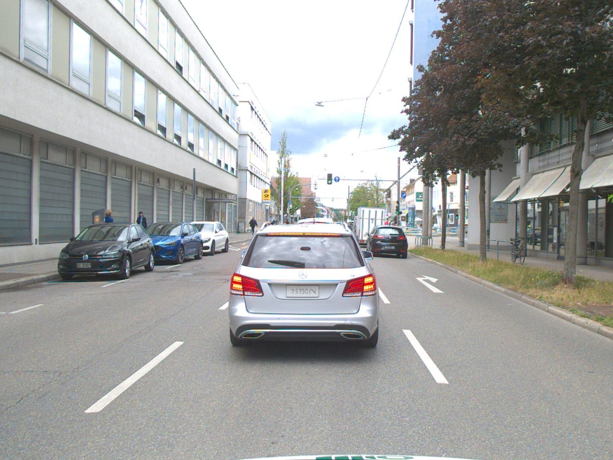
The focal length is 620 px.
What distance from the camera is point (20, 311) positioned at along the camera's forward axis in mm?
11140

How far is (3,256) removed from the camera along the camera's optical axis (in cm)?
1875

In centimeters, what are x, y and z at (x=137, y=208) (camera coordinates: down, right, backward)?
(-101, -849, -3143)

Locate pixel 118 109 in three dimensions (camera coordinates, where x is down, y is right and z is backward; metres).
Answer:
(-4.82, -7.92, -26.42)

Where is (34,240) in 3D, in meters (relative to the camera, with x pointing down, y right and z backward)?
(0.33, -8.91, -20.71)

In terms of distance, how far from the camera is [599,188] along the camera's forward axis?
2114cm

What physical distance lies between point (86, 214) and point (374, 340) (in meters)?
20.2

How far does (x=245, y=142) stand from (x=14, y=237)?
46.9 metres

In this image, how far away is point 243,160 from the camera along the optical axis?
65348 millimetres

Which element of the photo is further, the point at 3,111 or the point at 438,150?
the point at 438,150

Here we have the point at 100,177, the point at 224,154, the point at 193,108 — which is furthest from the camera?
the point at 224,154

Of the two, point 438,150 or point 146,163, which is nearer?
point 438,150

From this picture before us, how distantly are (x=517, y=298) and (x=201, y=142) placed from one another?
105 feet

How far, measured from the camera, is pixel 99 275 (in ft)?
52.9

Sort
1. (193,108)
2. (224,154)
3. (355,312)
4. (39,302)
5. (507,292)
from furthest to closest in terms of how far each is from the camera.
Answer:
(224,154), (193,108), (507,292), (39,302), (355,312)

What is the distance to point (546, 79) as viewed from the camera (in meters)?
14.5

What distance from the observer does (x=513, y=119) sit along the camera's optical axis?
19.7m

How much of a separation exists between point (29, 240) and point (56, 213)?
7.22ft

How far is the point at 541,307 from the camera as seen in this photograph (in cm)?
1198

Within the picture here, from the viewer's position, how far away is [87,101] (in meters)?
22.5

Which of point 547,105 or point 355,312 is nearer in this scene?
point 355,312

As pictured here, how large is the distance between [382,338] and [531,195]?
75.9ft

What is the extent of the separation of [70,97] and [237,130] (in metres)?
44.0
